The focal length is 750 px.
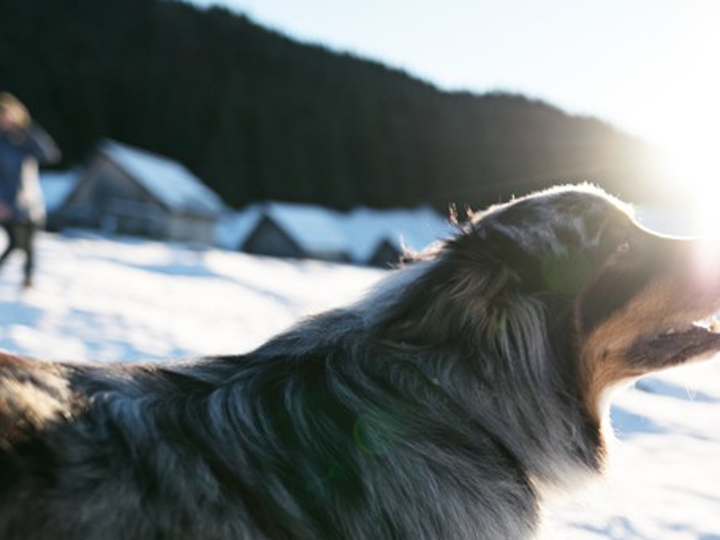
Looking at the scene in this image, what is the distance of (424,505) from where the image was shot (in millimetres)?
1808

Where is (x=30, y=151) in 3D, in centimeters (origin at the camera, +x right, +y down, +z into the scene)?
(-413, -145, 1056)

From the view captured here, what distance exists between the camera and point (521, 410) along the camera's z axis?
2189mm

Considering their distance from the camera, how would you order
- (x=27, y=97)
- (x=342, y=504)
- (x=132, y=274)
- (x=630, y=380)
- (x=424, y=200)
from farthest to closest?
(x=424, y=200) > (x=27, y=97) > (x=132, y=274) > (x=630, y=380) > (x=342, y=504)

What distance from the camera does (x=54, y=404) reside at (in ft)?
4.81

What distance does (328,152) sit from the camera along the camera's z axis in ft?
217

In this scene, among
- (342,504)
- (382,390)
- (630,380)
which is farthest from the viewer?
(630,380)

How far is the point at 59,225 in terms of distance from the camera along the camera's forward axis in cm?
4578

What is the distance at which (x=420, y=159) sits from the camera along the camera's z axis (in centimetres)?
7272

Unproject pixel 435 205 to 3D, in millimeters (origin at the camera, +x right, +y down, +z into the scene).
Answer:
(7424, -5946, 71295)

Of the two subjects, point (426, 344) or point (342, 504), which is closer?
point (342, 504)

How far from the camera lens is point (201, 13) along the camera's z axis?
281ft

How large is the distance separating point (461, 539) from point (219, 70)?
251 ft

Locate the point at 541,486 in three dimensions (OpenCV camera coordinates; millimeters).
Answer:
(573, 682, 2242)

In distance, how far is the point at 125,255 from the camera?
16709 millimetres

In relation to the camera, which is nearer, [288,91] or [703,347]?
[703,347]

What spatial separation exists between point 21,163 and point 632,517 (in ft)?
28.6

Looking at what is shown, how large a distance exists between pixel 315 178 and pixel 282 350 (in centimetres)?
6355

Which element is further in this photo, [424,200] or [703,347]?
[424,200]

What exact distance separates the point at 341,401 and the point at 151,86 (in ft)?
214

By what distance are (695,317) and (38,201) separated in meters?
9.80

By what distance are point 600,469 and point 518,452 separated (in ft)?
1.43

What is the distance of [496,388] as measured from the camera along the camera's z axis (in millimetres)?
2170
